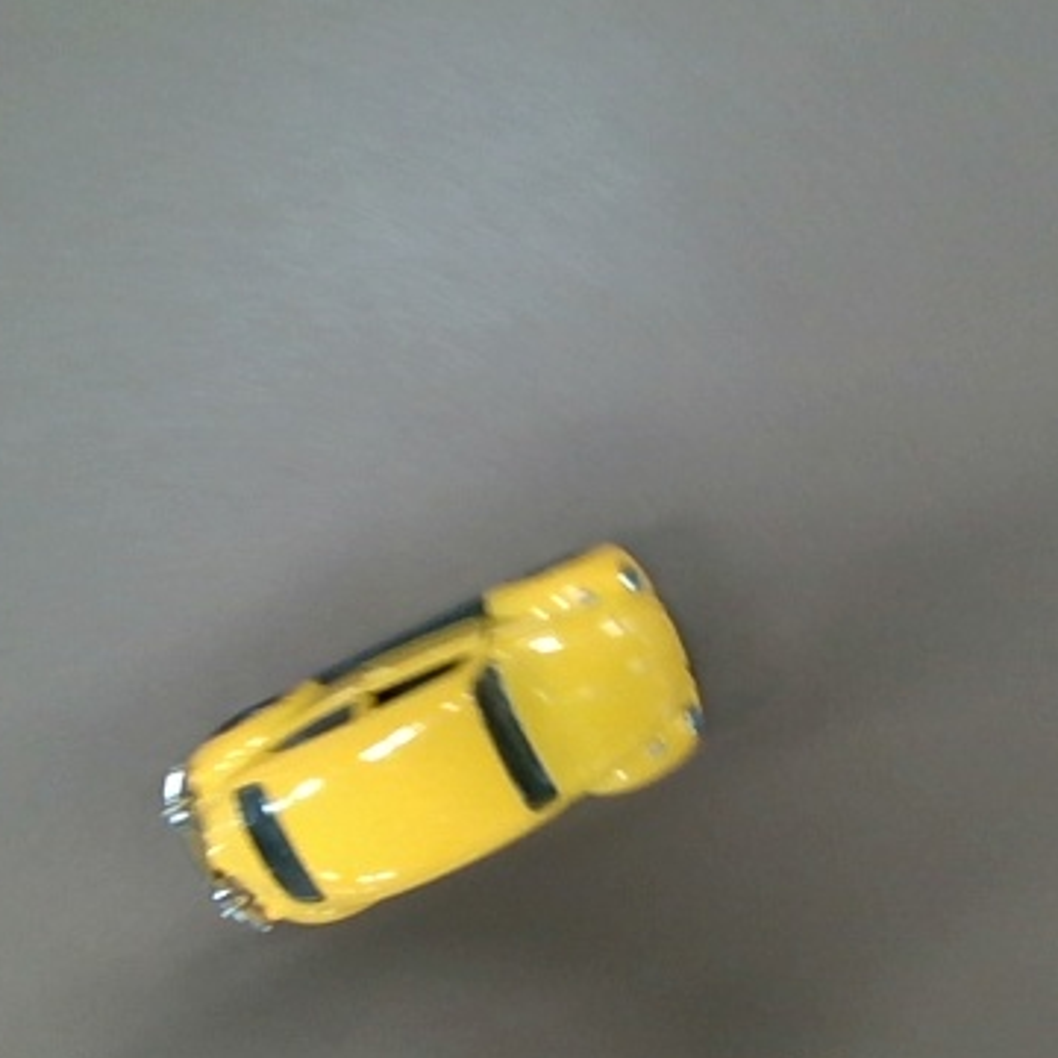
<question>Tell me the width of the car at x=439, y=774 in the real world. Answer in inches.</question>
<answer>1.8</answer>
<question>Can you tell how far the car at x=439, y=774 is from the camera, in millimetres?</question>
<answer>214</answer>
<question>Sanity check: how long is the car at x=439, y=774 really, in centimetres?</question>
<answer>10.5</answer>
